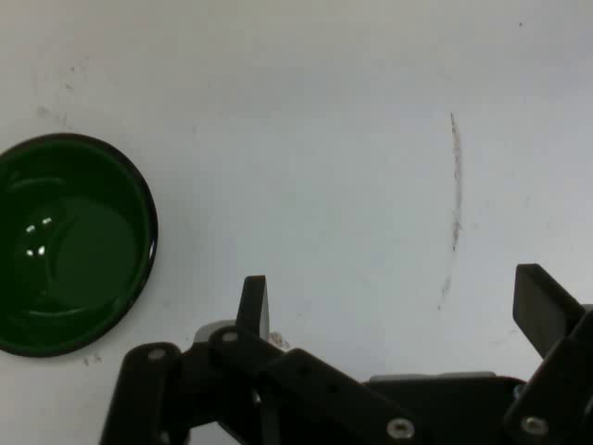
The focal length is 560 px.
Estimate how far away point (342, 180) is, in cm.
38.7
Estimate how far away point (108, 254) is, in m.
0.386
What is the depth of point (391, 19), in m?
0.414
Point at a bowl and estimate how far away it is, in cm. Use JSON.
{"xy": [69, 247], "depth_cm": 39.0}
